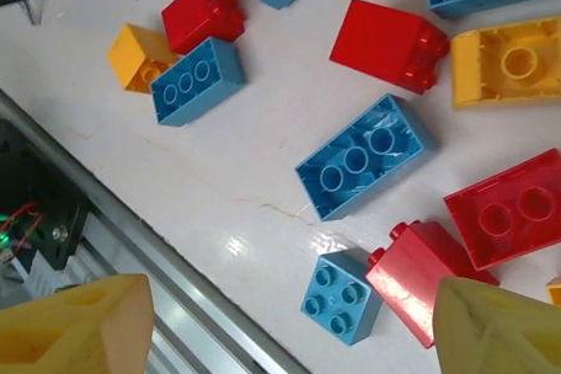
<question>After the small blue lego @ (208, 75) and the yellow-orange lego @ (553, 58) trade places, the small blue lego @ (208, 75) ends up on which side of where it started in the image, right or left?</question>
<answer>Right.</answer>
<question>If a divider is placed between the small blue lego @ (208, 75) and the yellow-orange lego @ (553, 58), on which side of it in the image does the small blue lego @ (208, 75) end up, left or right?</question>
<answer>Left.</answer>
